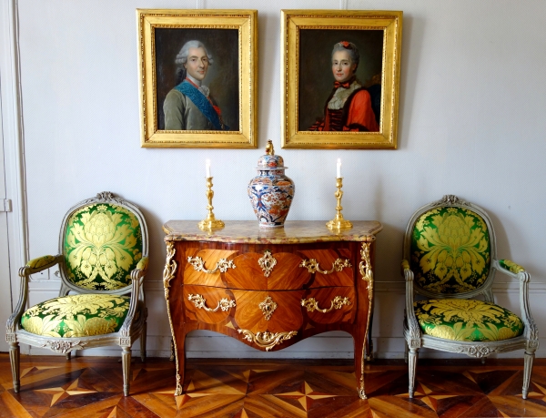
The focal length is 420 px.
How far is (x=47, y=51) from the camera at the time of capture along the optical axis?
8.20 ft

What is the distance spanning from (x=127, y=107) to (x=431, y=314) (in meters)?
2.10

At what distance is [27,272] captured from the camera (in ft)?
7.41

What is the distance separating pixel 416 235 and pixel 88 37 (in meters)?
2.28

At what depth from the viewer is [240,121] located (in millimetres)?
2506

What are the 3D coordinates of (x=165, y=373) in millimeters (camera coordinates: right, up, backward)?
(-638, -975, -2477)

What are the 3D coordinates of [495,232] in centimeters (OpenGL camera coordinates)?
(139, -15, -261)

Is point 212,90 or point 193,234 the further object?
point 212,90

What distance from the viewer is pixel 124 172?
2.59 meters

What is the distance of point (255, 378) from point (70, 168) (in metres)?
1.70

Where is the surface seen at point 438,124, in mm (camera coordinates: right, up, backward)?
(999, 512, -2529)

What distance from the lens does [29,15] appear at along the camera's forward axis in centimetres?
247

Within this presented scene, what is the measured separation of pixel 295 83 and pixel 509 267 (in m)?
1.60

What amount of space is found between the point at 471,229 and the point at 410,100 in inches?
33.2

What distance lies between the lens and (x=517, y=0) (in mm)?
2449

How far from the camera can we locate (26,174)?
8.50 ft

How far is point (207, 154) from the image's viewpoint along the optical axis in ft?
8.42

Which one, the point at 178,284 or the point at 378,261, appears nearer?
the point at 178,284

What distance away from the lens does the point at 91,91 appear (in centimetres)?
253

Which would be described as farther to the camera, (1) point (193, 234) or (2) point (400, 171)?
(2) point (400, 171)

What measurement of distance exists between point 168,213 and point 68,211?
1.94 feet
